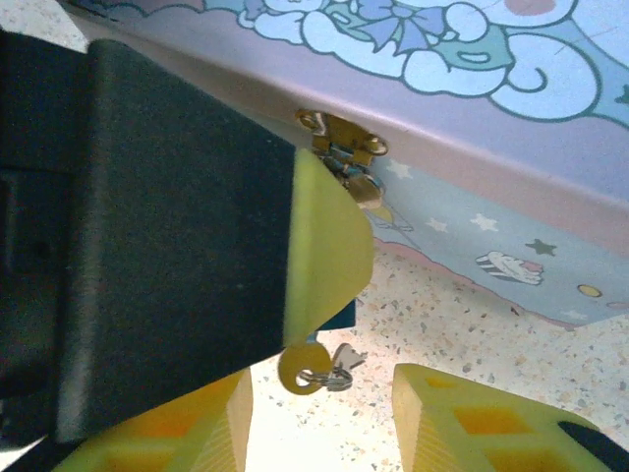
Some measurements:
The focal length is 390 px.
How far into the scene is point (x=113, y=213), counting from the camera, in cm? 5.5
How far into the scene is point (x=119, y=144), counting from the camera, in cm? 5.6
How far into the scene is point (x=310, y=142), counting from the camera, in cm? 9.6
How far into the scene is point (x=536, y=391), counting from the camera, in cm? 15.1
How far into the scene is point (x=210, y=223), counting from the camera, in cm? 6.1
How far into the scene is point (x=536, y=395), counting from the camera, in cm? 15.0
i need the depth for point (x=339, y=414)
Report lengths in cm. 16.6
